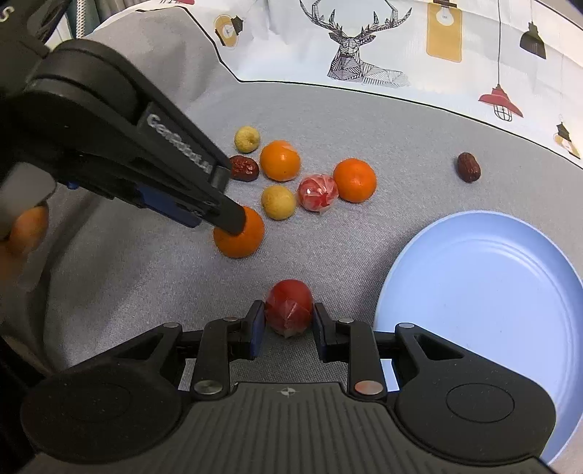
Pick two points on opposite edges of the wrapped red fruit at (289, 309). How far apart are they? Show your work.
Actual span ≈ 3.1 cm
Edge pixels: (289, 279), (289, 337)
Span in the image = 337 - 279 = 58 px
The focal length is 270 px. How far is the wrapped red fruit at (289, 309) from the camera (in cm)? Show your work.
Depth = focal length × actual span / span in the image = 270 × 3.1 / 58 = 14.4 cm
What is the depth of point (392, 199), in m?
0.221
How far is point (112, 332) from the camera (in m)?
0.176
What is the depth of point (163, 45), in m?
0.252
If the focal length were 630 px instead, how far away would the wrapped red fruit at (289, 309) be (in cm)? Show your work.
Depth = focal length × actual span / span in the image = 630 × 3.1 / 58 = 33.7 cm
